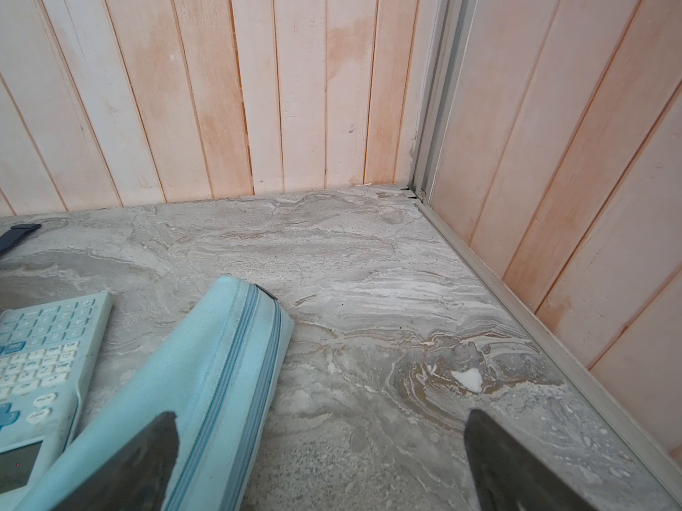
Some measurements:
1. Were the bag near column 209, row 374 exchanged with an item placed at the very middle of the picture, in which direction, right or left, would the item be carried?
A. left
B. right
A. left
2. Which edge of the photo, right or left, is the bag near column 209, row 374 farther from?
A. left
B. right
B. right
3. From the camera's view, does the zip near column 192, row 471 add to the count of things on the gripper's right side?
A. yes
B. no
B. no
